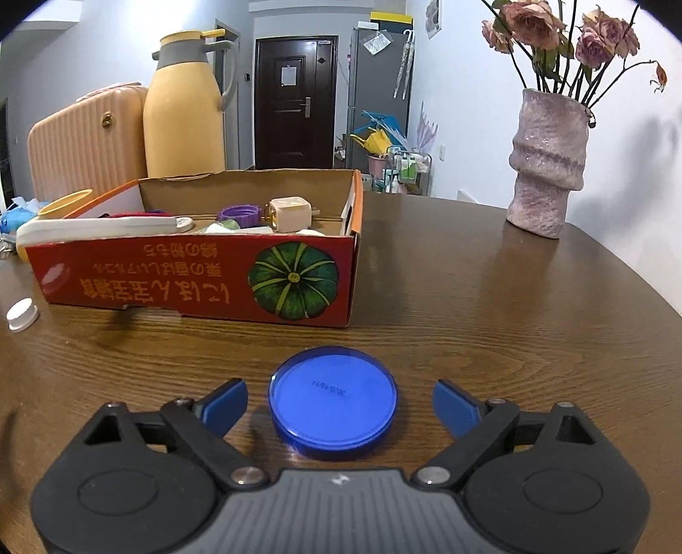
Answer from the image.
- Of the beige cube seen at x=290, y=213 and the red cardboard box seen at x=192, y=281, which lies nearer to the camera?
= red cardboard box
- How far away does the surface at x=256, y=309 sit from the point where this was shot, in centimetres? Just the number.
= 21.7
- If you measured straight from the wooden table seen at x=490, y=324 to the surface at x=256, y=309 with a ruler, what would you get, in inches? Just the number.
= 7.1
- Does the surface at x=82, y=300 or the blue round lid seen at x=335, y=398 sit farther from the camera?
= surface at x=82, y=300
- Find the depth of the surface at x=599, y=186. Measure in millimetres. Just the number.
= 471
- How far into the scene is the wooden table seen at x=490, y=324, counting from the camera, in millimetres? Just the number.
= 237
